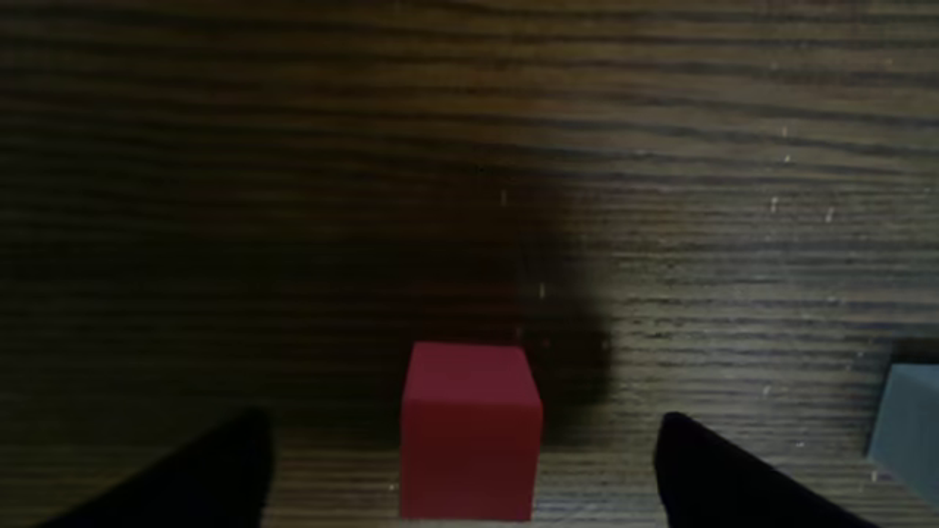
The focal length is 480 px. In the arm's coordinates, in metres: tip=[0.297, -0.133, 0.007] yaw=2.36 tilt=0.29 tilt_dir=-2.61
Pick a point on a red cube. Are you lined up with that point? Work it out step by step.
Red cube: pixel (471, 411)
Where the gripper would land: (460, 441)
Error right in the picture ≈ 0.001 m
Error up in the picture ≈ 0.010 m
Picture right, in the arm's axes = (cos(yaw), sin(yaw)) = (cos(2.36), sin(2.36)) = (-0.710, 0.704)
Picture up, in the arm's axes = (-sin(yaw), cos(yaw)) = (-0.704, -0.710)
Move = error right × picture right + error up × picture up = 0.001 × (-0.710, 0.704) + 0.010 × (-0.704, -0.710) = (-0.008, -0.006) m
New position = tip + move = (0.297, -0.133) + (-0.008, -0.006) = (0.289, -0.139) m
Distance to move = √((-0.008)² + (-0.006)²) = 0.010 m
Lined up (within 0.02 m)? 0.010 < 0.02, so yes
